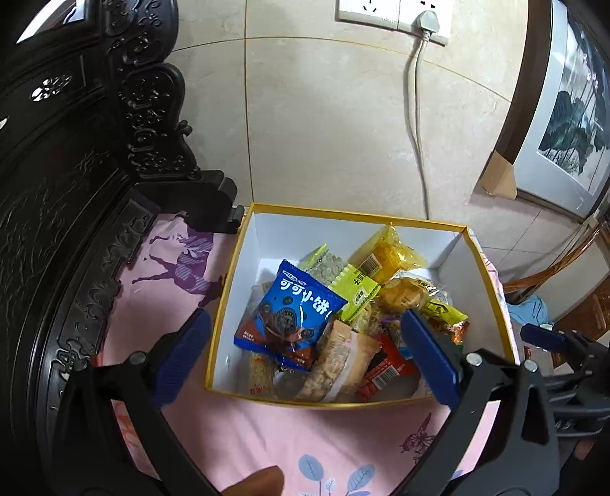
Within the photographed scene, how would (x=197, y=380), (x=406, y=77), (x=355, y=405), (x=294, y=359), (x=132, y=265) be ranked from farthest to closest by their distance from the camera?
(x=132, y=265) > (x=406, y=77) > (x=197, y=380) > (x=294, y=359) > (x=355, y=405)

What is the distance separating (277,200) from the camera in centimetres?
47.6

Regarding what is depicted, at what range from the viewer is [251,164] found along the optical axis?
0.413 metres

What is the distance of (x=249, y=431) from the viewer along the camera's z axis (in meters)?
0.214

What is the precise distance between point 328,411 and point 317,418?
1.6 cm

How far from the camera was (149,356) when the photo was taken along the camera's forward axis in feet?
0.214

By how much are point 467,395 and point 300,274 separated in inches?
9.60

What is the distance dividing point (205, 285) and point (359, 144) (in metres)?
0.350

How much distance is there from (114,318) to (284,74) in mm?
467

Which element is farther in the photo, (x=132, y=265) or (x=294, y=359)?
(x=132, y=265)

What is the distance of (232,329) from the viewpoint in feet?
0.783

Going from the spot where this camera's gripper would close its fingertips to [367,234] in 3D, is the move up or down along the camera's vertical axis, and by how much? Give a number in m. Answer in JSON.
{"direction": "up", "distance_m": 0.047}

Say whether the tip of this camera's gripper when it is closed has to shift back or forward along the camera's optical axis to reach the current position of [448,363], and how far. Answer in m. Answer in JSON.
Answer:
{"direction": "back", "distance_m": 0.066}

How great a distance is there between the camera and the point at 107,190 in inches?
10.69

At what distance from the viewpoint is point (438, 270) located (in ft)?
1.258

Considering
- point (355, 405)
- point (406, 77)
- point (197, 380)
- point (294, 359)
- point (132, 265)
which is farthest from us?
point (132, 265)

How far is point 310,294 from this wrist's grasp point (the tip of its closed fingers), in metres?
0.134

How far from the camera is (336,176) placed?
427 millimetres

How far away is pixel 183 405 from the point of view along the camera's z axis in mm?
222

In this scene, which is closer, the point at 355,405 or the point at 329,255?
the point at 355,405

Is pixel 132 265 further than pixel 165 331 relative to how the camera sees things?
Yes

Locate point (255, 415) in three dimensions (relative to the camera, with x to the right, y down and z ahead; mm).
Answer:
(-61, 214, 229)

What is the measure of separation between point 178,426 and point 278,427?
133 mm

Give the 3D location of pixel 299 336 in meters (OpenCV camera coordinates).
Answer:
(-0.006, 0.099, 0.235)

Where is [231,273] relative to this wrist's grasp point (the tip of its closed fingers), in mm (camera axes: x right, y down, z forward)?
(-75, -3, 104)

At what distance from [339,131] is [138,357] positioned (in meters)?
0.393

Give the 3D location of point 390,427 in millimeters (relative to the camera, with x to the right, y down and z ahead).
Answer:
(113, 241, 221)
